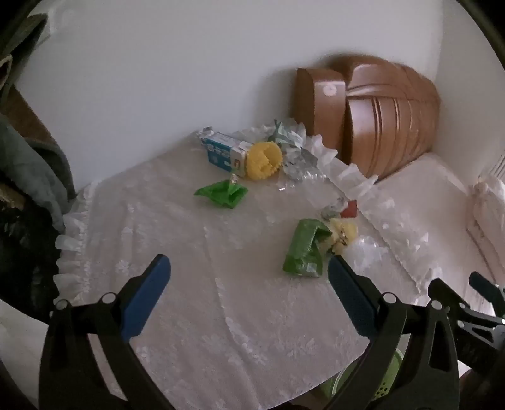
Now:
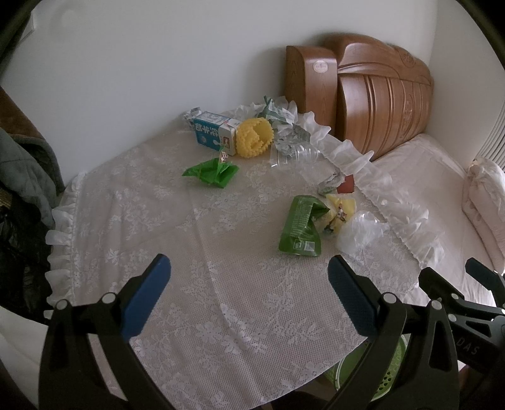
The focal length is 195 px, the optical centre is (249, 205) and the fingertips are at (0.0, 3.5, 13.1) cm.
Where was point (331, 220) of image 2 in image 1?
[333, 244]
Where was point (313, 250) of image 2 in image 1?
[314, 271]
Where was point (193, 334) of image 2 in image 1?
[198, 344]
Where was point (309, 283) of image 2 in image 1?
[310, 302]
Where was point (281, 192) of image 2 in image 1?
[287, 215]
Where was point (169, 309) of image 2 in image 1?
[177, 320]
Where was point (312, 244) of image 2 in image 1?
[314, 266]
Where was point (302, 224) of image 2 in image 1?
[306, 247]
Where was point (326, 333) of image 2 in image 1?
[323, 349]
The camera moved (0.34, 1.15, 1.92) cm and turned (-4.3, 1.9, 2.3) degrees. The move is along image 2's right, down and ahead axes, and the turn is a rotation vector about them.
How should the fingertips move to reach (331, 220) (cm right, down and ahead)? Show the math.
Same point in image 1: (333, 244)
Lens distortion: small
With the camera's turn undone = (333, 244) rotated by (4.3, -1.9, -2.3) degrees = (326, 225)
Disparity in x = 326 - 331 = -5 px, too small to triangulate
Depth ≈ 26.4 cm
Right of the camera ≈ 11.9 cm
Down from the camera ≈ 2.3 cm
Offset = (right, down, depth) - fingertips = (11.9, 2.3, 26.4) - (0.0, 3.5, 13.1) = (11.9, -1.2, 13.3) cm
Would the fingertips close on that exact spot? no
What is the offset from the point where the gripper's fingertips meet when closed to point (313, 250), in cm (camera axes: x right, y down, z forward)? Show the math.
Same point in image 1: (314, 271)
Lens distortion: small
With the camera's turn undone = (314, 271) rotated by (4.3, -1.9, -2.3) degrees = (308, 252)
Disparity in x = 308 - 313 = -5 px, too small to triangulate
Depth ≈ 25.5 cm
Right of the camera ≈ 8.9 cm
Down from the camera ≈ 6.3 cm
Offset = (right, down, depth) - fingertips = (8.9, 6.3, 25.5) - (0.0, 3.5, 13.1) = (8.9, 2.8, 12.4) cm
Would the fingertips close on that exact spot? no
